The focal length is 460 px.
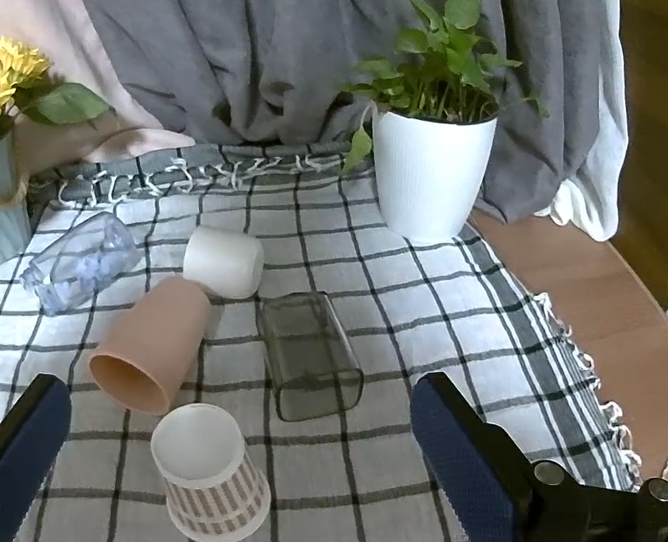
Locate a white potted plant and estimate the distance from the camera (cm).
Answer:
(433, 160), 44.8 cm

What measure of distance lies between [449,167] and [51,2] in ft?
1.787

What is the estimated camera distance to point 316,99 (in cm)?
55.8

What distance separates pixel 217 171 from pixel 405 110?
0.289m

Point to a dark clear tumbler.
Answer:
[311, 355]

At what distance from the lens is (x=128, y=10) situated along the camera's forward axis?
448 mm

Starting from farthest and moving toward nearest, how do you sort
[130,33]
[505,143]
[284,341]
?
[505,143] → [130,33] → [284,341]

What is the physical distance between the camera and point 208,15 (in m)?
0.480

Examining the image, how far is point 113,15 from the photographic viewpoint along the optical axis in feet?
1.530

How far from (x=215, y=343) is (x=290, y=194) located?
10.39 inches

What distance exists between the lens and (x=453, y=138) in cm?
42.9

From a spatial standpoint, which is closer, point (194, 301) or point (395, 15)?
point (194, 301)

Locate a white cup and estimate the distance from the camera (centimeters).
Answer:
[225,261], 41.3 centimeters

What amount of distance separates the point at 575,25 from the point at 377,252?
361 mm

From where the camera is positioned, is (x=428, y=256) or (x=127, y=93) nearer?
(x=428, y=256)

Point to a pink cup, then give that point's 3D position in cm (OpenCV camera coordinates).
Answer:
[151,347], at (-13.5, 5.9, 31.6)

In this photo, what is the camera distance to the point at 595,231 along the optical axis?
21.78 inches

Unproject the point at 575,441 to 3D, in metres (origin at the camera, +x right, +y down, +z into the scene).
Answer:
(0.212, 0.143, 0.328)

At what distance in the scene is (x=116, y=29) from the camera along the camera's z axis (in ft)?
1.692

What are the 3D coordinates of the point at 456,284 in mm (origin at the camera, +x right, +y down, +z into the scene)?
(132, 15, 472)

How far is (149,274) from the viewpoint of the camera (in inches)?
18.55

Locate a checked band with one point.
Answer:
[210, 473]

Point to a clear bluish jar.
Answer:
(81,263)
